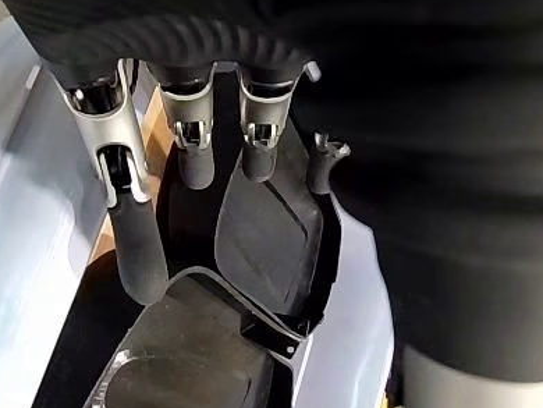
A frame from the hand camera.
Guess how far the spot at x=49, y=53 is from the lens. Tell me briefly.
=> 0.09 m.
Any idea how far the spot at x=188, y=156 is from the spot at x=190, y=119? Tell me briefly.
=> Best guess: 0.02 m.
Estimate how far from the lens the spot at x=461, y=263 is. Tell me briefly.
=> About 0.06 m from the camera.
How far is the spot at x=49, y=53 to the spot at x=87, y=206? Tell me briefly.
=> It comes to 0.04 m.
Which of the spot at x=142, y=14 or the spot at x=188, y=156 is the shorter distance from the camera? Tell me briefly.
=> The spot at x=142, y=14 is closest.
